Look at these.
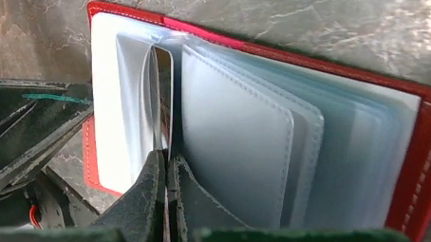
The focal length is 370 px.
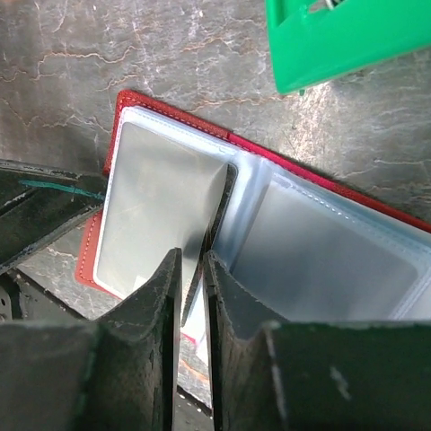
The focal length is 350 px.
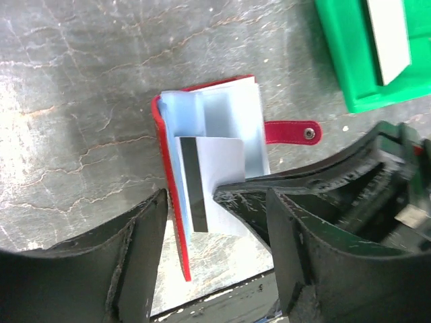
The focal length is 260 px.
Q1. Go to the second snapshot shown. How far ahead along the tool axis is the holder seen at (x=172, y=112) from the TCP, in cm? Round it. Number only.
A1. 5

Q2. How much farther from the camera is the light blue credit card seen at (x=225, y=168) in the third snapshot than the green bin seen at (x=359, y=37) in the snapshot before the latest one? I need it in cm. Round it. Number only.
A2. 14

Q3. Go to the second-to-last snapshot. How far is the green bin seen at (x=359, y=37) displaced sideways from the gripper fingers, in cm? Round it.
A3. right: 3

